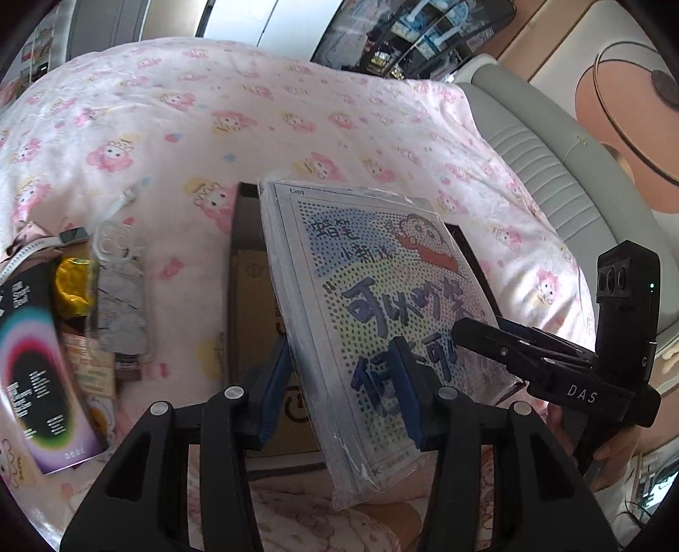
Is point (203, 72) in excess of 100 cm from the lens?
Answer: no
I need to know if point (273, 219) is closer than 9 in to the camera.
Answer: yes
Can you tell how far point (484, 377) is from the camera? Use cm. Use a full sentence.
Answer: Seen from the camera, point (484, 377) lies at a depth of 15.0 cm.
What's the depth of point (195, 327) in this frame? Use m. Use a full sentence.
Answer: The distance from the camera to point (195, 327) is 0.231 m.
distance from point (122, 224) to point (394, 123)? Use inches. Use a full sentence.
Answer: The 3D distance between point (122, 224) and point (394, 123) comes to 32.3 in.
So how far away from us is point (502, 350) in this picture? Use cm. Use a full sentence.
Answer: Point (502, 350) appears at a camera distance of 12.3 cm.
